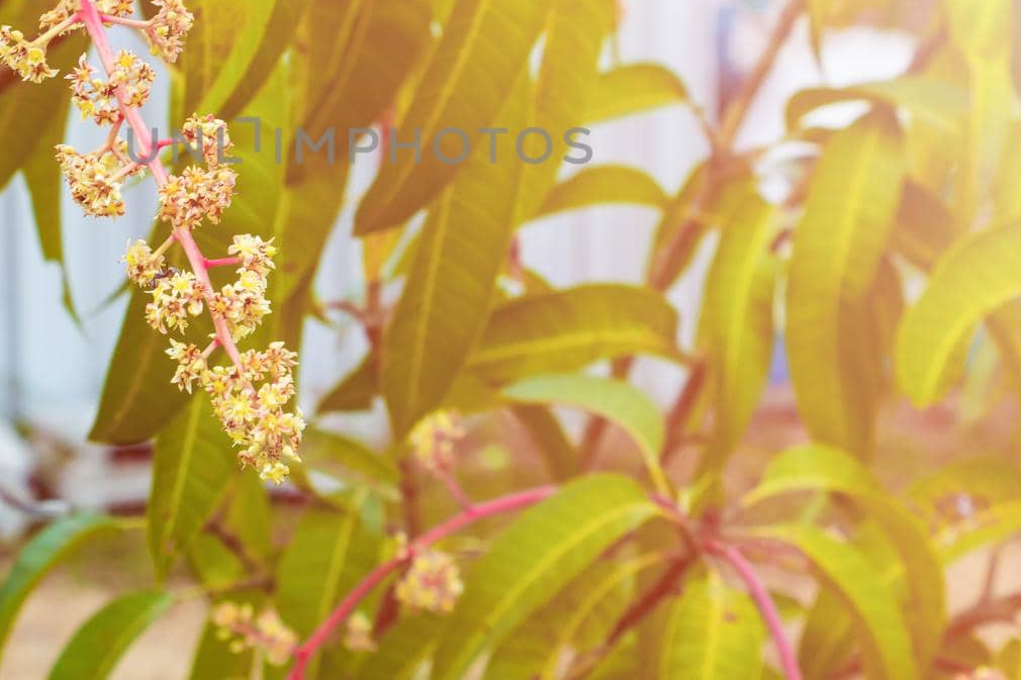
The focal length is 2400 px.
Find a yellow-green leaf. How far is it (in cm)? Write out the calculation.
Location: (840, 280)
Opposite edges: (821, 438), (862, 118)
Size in the image = √((862 - 821)² + (438 - 118)²) = 323 px
Real size ≈ 16.5 cm
Distance = focal length · real size / size in the image = 2400 · 16.5 / 323 = 122.6 cm
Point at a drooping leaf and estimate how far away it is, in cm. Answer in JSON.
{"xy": [479, 40], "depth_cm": 101.4}
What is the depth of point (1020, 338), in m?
1.306
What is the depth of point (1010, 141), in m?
1.325
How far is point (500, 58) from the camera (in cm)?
101.4
